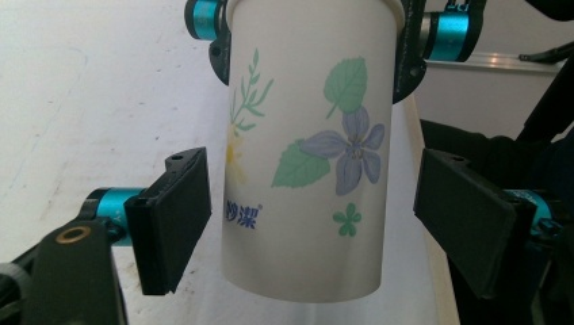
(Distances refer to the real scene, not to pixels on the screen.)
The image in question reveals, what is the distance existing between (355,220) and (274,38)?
56mm

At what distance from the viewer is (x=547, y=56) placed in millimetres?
1015

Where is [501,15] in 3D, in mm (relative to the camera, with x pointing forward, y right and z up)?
(1165, 857, 587)

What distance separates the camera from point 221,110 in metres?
0.248

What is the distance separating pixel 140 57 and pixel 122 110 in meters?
0.069

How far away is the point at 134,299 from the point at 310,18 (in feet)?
0.600

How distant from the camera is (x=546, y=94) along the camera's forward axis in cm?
39.9

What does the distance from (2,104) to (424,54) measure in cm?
35.1

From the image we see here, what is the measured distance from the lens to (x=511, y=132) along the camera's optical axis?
885 millimetres

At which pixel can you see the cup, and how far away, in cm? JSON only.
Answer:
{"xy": [307, 155], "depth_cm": 8.0}

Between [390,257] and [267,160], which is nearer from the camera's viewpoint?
[267,160]

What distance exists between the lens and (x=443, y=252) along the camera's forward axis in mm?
179

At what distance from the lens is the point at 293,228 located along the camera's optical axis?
81mm

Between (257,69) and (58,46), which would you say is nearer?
(257,69)

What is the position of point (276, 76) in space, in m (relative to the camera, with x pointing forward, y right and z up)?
(0.081, -0.003, 0.024)

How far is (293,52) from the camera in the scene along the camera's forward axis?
8.0cm

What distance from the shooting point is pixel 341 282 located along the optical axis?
84 mm
